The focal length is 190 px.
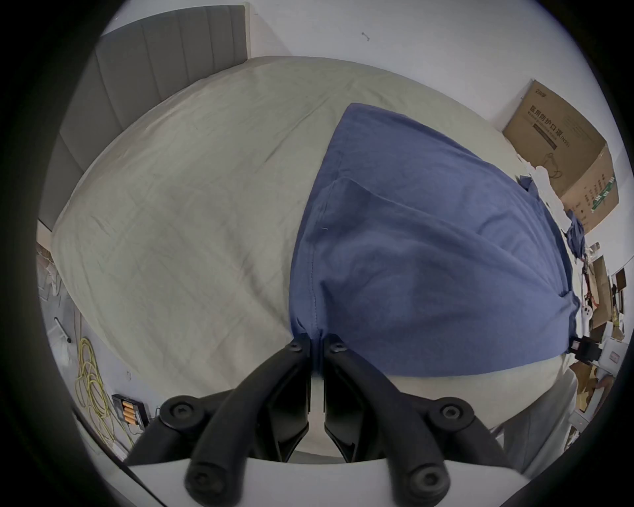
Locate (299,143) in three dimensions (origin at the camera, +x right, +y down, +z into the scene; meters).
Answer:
(-0.021, -0.127, 0.190)

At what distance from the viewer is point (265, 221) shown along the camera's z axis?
14.2cm

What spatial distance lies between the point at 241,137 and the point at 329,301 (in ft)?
0.707

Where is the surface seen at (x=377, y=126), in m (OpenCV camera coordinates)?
(0.087, -0.187, 0.224)

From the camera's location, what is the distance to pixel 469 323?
127mm

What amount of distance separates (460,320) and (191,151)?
348 millimetres

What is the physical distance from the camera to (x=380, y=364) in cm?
11.6

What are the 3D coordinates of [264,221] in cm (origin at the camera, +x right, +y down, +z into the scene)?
(-4.1, -2.5, 14.2)

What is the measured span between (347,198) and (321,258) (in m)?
0.063

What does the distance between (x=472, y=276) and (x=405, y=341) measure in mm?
102

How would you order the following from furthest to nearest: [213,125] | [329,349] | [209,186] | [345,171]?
[213,125]
[345,171]
[209,186]
[329,349]

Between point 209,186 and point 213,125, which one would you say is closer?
point 209,186

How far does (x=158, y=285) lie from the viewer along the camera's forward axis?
0.365ft

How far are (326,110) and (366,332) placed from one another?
306 millimetres

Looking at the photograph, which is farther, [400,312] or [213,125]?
[213,125]

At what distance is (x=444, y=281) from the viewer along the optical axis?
0.142 metres

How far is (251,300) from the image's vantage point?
0.380ft

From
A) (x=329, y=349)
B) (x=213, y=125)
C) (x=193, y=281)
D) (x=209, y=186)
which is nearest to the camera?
(x=329, y=349)

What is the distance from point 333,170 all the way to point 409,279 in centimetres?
12.6

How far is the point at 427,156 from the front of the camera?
0.209 metres

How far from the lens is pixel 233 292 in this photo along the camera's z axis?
0.117 metres

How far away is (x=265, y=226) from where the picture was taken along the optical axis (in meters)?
0.141
